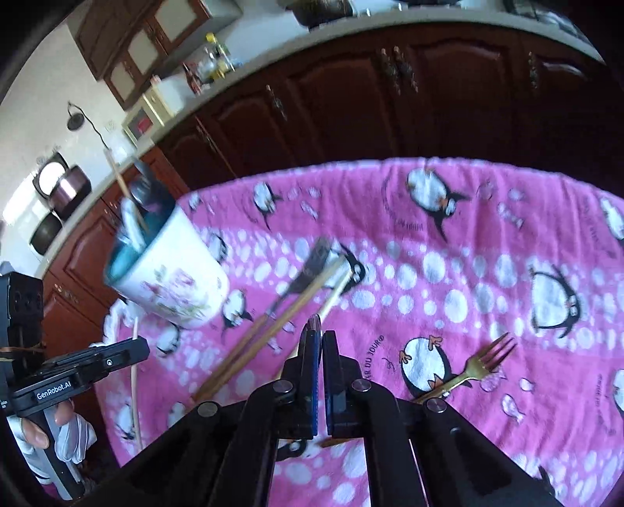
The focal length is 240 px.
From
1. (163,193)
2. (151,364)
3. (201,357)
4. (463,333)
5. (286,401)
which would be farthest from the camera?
(151,364)

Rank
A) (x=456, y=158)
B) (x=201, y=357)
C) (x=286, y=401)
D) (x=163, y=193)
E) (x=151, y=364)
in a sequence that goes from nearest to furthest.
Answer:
(x=286, y=401) → (x=163, y=193) → (x=201, y=357) → (x=151, y=364) → (x=456, y=158)

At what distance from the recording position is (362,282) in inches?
7.78

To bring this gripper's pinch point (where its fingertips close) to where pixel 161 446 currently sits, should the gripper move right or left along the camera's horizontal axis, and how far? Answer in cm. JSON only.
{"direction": "left", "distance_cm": 4.5}

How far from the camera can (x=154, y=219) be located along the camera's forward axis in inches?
7.12

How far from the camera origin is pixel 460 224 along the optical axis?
159 millimetres

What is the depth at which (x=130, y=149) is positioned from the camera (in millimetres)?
1146

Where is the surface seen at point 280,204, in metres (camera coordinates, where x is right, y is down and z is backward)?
(-0.039, -0.082, -0.262)

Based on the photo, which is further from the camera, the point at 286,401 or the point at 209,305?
the point at 209,305

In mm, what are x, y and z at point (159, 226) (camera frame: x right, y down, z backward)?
(-138, -45, -178)

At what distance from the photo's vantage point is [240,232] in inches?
11.84

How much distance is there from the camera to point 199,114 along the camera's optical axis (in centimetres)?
75.0

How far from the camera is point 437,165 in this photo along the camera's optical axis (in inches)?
6.62

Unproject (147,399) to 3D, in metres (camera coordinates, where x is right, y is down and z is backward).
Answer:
(-0.200, 0.146, -0.209)

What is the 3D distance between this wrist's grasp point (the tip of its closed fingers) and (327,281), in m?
0.091

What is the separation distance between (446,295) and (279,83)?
0.806m

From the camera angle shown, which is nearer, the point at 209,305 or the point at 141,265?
the point at 141,265

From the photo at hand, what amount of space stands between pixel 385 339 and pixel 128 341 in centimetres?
20.5

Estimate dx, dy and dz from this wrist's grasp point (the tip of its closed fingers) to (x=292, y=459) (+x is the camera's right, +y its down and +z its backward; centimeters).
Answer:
(-1.6, 8.9, -0.1)

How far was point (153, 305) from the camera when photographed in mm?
201

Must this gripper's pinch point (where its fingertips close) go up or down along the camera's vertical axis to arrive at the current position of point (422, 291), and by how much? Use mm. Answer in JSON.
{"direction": "up", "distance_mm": 26}

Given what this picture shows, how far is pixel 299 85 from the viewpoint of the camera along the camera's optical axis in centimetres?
58.6

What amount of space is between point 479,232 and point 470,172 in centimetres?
5.1

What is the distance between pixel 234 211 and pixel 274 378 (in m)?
0.230

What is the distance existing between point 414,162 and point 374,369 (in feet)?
0.573

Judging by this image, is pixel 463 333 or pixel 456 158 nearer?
pixel 463 333

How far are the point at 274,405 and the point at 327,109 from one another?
0.818 meters
